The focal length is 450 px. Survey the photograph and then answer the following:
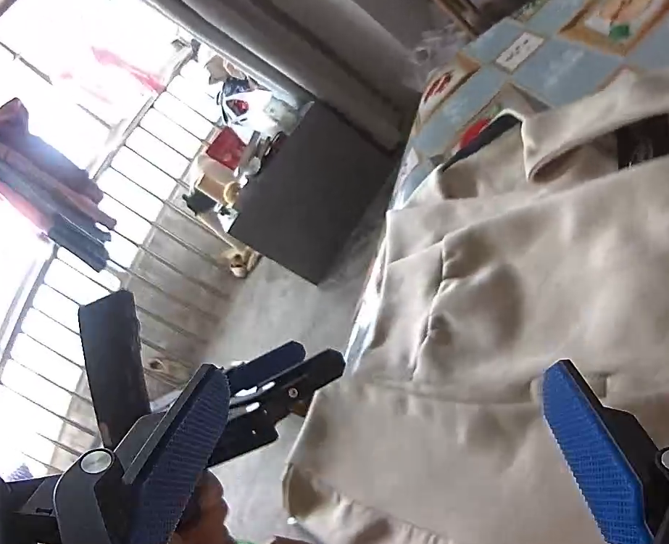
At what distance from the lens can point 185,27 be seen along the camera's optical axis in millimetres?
1370

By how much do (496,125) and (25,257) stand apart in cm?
247.2

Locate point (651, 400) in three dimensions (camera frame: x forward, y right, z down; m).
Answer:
(0.149, 0.132, 0.057)

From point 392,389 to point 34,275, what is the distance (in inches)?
92.80

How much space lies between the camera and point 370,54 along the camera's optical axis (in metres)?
1.64

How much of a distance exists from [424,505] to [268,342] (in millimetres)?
1574

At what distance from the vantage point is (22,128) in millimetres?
1500

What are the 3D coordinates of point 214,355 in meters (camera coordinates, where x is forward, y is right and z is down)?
(2.266, -0.636, 0.438)

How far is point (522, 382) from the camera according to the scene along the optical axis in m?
0.21

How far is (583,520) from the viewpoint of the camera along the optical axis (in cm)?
15.4

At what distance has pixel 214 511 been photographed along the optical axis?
0.747 ft

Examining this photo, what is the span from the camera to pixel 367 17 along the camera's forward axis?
4.871 ft

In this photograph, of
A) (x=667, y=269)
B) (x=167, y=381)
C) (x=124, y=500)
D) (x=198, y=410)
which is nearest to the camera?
(x=124, y=500)

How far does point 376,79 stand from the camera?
175.2 cm

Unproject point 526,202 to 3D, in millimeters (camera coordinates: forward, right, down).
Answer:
(279, 129, -47)

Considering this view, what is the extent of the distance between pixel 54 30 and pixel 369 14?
6.891 ft

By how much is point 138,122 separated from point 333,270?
1618 millimetres

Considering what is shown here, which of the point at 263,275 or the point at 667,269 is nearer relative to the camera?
the point at 667,269

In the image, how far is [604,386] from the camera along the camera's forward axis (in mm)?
173

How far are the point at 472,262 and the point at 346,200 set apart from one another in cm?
132.5

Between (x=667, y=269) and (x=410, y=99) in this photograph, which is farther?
(x=410, y=99)

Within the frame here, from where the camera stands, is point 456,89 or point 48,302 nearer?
point 456,89

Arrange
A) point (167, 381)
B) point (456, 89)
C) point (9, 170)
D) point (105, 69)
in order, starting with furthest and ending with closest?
1. point (167, 381)
2. point (105, 69)
3. point (9, 170)
4. point (456, 89)
